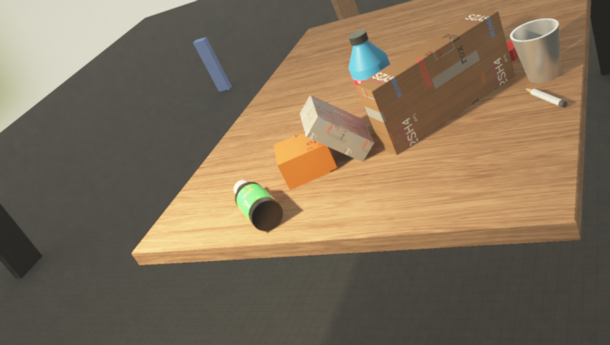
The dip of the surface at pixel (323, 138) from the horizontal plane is 90°.
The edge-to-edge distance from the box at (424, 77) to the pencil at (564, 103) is 5.7cm.
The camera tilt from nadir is 62°.
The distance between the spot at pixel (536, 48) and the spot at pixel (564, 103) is 10.1cm.
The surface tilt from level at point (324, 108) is 51°.
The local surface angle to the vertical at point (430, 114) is 0°.
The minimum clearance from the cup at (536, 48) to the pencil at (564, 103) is 2.4cm.
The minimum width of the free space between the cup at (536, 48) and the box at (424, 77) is 1.4cm.
